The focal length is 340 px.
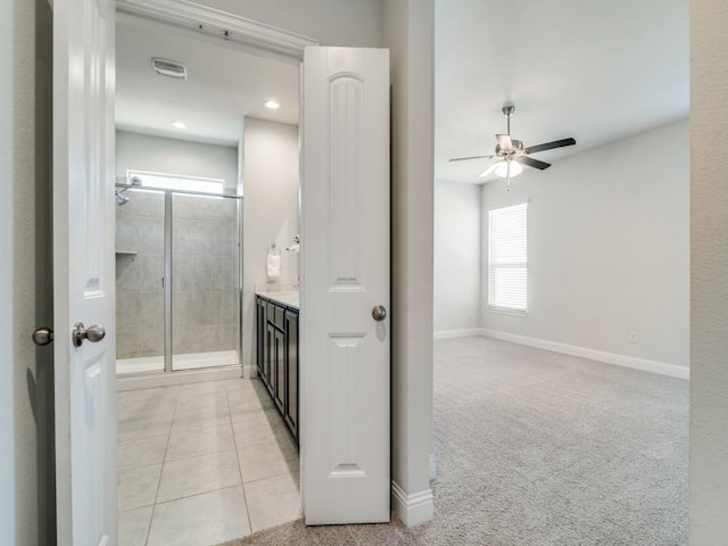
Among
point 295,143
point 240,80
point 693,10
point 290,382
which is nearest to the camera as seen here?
point 693,10

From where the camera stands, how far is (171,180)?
4.36m

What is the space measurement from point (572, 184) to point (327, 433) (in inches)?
186

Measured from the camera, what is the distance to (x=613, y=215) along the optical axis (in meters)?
4.14

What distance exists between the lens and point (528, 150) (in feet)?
10.7

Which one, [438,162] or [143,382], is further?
[438,162]

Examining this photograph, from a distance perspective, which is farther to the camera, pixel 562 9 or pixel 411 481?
pixel 562 9

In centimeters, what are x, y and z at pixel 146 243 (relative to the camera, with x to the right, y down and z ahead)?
(-251, -33, 388)

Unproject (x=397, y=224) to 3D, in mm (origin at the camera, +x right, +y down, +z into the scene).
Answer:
(151, -217, 1514)

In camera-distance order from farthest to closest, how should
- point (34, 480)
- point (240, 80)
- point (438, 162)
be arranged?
1. point (438, 162)
2. point (240, 80)
3. point (34, 480)

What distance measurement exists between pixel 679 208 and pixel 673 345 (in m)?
1.46

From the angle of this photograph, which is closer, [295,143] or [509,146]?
[509,146]

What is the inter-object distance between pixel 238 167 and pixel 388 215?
3.62 m

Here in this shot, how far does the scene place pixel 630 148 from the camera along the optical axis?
13.1ft

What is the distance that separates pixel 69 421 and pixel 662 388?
4415 mm

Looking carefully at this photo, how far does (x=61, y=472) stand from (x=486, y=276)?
19.6 ft

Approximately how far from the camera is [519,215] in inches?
213

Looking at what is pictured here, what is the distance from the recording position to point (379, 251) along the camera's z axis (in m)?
1.48

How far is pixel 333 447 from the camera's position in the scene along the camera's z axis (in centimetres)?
146

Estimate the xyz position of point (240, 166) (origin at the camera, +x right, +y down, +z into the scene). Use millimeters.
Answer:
(-1500, -1293, 4098)

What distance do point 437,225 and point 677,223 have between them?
299 cm

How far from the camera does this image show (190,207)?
13.0ft

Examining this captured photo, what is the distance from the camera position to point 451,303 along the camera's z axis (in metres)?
5.88
